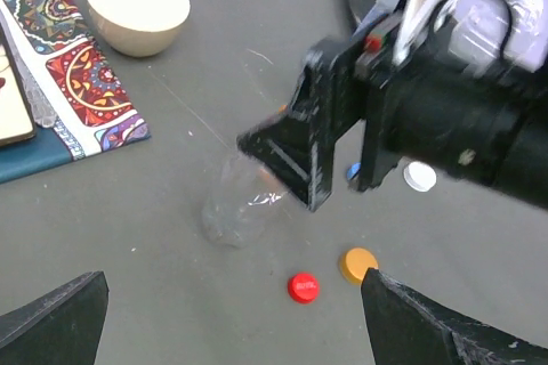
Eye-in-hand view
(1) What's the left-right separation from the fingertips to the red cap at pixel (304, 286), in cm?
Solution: right 7 centimeters
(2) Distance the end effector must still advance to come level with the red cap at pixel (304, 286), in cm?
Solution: ~16 centimeters
